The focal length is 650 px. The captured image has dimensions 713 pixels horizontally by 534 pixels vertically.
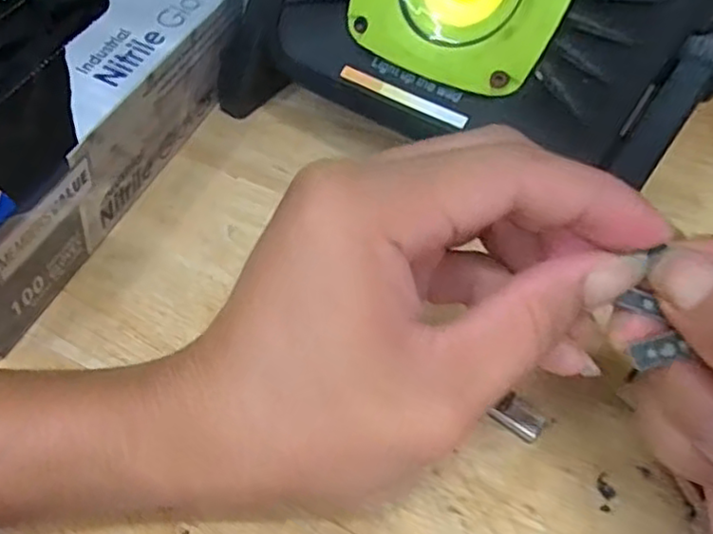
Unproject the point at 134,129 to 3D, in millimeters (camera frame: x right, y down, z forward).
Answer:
(-99, -62, 280)

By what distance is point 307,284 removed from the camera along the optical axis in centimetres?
16.3

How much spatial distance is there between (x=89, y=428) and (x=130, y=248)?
0.133 metres

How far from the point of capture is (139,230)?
0.970ft

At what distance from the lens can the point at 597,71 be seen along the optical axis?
277 mm

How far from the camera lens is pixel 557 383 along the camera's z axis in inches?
11.20

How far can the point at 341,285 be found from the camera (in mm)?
161

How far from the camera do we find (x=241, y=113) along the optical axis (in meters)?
0.349

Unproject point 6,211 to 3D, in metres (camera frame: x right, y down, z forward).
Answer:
(-0.124, -0.020, 0.212)

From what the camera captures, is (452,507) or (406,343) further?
(452,507)

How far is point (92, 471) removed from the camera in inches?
6.71

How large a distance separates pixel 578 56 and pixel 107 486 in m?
0.233

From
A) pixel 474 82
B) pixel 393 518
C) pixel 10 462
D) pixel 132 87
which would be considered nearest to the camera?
pixel 10 462

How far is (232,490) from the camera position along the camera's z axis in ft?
0.583

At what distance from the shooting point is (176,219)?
0.995ft

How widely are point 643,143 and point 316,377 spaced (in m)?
0.186

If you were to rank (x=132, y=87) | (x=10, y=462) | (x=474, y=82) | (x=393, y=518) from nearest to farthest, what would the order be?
1. (x=10, y=462)
2. (x=393, y=518)
3. (x=132, y=87)
4. (x=474, y=82)

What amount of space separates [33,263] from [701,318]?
212 millimetres

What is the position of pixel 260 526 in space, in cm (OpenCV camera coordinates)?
(-3.3, 8.9, 22.2)

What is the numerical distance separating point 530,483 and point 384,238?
0.137 meters

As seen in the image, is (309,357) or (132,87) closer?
(309,357)

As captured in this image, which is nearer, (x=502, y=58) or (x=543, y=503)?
(x=543, y=503)

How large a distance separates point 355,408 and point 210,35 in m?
0.230
